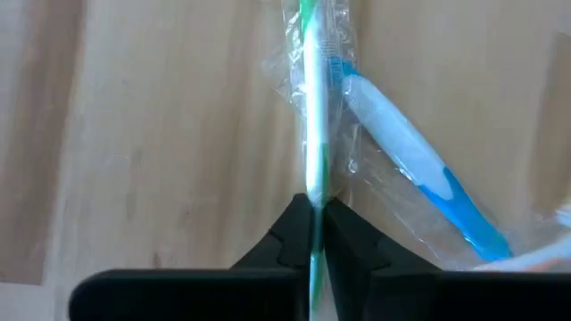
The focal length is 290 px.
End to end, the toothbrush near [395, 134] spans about 9.8 centimeters.
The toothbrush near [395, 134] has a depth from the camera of 11.0 centimeters.
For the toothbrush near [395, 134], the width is 1.5 centimeters.
